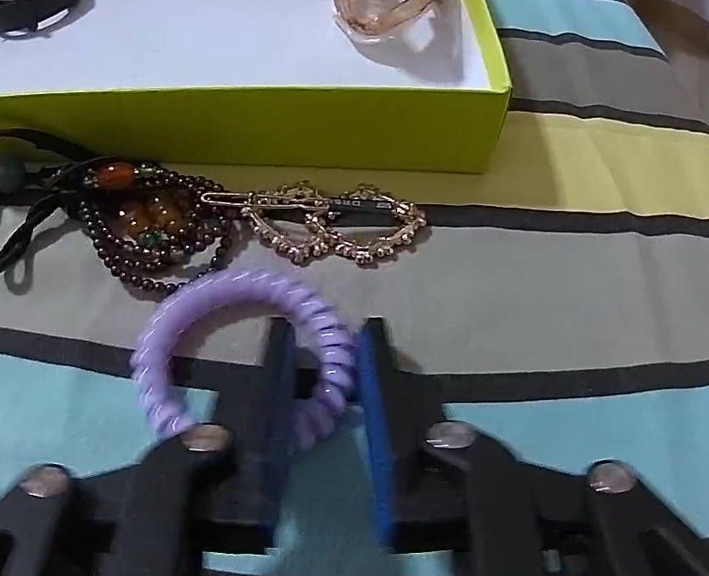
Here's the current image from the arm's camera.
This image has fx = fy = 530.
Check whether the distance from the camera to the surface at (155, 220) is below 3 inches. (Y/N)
N
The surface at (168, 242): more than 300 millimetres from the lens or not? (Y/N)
N
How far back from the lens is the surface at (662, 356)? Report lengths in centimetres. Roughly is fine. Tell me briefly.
The surface at (662, 356) has a depth from the camera of 13 centimetres.
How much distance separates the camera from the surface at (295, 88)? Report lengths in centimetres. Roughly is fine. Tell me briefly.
The surface at (295, 88) has a depth from the camera of 13 centimetres.
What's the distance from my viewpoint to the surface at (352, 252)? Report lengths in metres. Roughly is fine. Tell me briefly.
The z-distance from the camera to the surface at (352, 252) is 0.15 metres.
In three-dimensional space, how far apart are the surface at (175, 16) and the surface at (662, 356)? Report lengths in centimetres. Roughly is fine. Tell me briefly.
The 3D distance between the surface at (175, 16) and the surface at (662, 356) comes to 23 centimetres.
